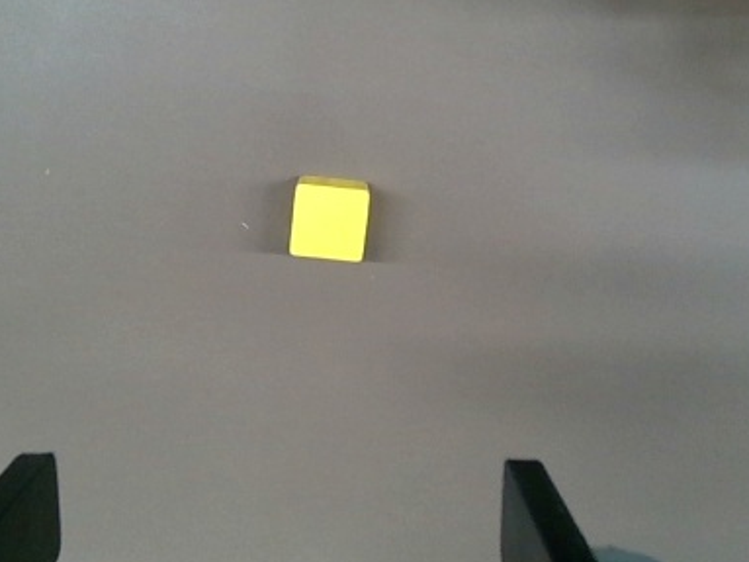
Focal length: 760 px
| fingertips to the yellow block at pixel (x=329, y=208) | 343 mm. |
